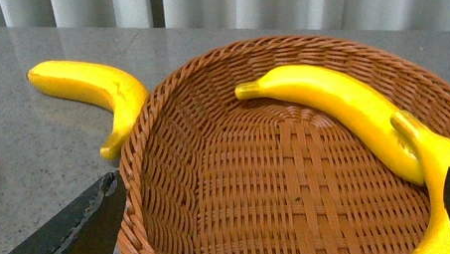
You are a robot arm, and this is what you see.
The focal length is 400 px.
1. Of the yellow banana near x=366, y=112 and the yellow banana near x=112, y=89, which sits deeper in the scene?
the yellow banana near x=112, y=89
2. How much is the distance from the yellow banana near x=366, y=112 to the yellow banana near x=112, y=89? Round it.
24 cm
